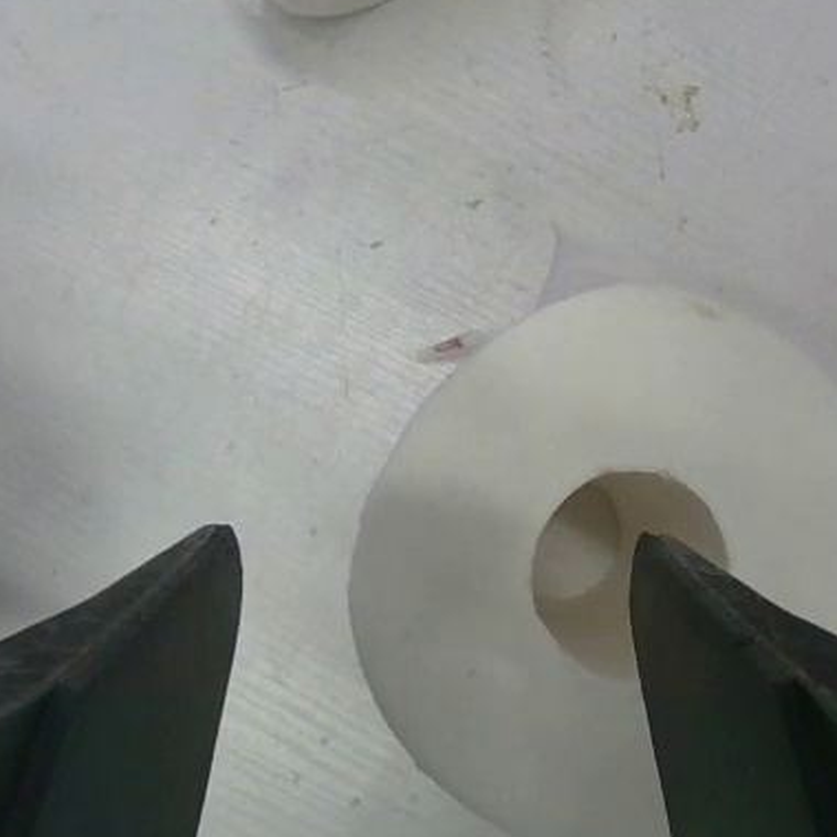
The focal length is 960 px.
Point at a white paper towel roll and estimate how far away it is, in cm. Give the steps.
Location: (635, 419)
Edge pixels: (405, 743), (823, 374)
Size in pixels = sqrt((823 - 405)^2 + (743 - 374)^2) = 558 px
Physical size: about 10.8 cm
Depth = focal length * physical size / size in pixels = 960 * 10.8 / 558 = 18.6 cm
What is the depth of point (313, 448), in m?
0.299
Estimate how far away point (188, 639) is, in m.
0.119
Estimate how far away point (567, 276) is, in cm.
30.3
